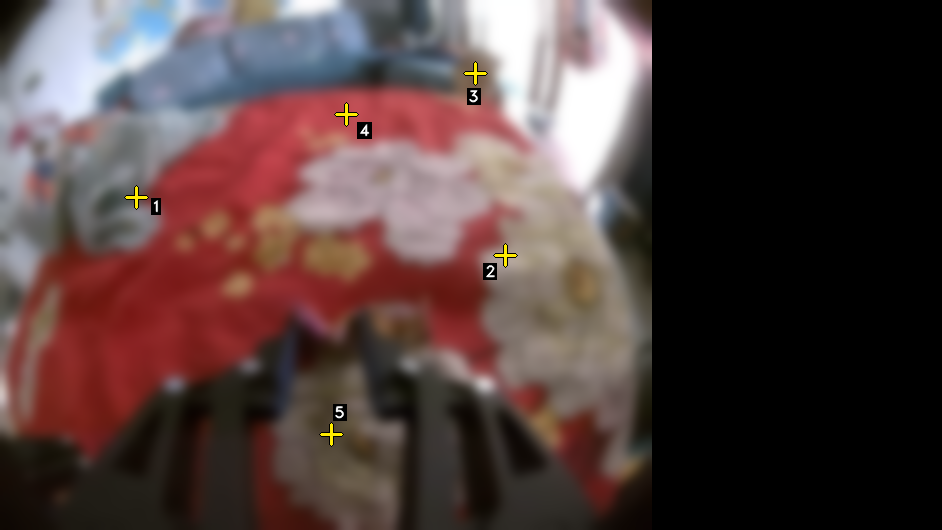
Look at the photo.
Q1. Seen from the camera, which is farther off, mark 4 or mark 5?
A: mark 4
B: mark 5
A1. A

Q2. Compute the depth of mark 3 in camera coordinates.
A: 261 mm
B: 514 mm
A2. B

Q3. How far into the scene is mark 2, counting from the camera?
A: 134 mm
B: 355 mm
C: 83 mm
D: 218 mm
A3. A

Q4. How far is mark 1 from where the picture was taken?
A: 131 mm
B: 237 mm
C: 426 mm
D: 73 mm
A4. B

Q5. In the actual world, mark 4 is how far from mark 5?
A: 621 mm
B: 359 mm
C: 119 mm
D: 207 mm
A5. B

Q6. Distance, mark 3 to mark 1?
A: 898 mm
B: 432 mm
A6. A

